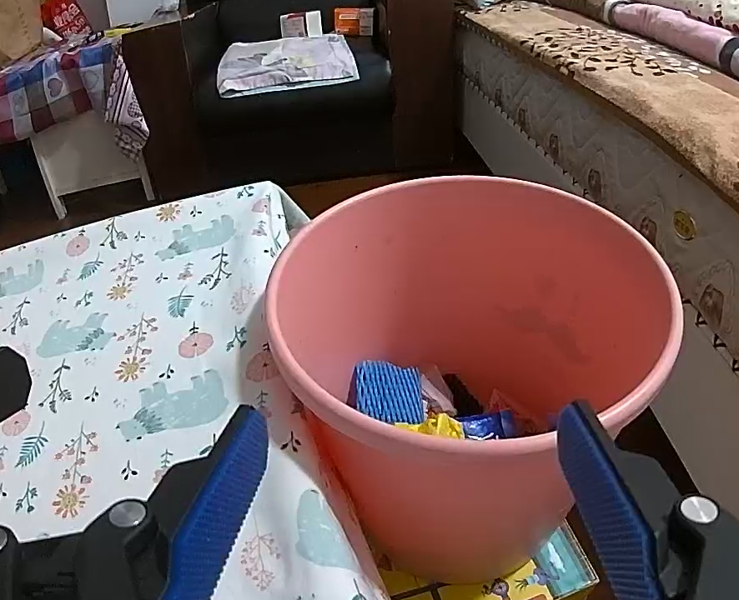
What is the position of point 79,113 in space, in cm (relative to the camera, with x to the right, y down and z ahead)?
(-86.9, -53.4, 127.2)

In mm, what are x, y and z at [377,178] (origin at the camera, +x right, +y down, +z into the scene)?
(20, -344, 1434)

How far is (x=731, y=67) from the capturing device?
0.610 metres

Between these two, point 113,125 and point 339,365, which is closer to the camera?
point 339,365

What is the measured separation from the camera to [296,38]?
1396mm

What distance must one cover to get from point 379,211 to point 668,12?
0.871 metres

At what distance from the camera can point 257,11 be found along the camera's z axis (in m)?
1.486

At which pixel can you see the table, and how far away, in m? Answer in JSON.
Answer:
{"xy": [104, 315], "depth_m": 0.323}

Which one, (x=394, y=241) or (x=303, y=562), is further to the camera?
(x=394, y=241)

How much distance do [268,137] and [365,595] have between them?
1311 millimetres

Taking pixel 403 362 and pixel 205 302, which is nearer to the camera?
pixel 205 302

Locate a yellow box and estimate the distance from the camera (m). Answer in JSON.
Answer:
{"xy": [505, 598], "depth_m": 0.336}

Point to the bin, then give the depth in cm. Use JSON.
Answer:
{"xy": [471, 465], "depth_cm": 18.9}

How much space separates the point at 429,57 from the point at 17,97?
3.979 ft

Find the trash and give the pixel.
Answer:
[446, 407]

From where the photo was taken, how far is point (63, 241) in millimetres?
386

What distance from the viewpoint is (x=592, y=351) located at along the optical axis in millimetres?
339

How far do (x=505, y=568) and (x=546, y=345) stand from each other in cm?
17.5

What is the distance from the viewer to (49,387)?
27.5cm

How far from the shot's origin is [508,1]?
1.227m

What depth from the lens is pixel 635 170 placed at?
61.3cm
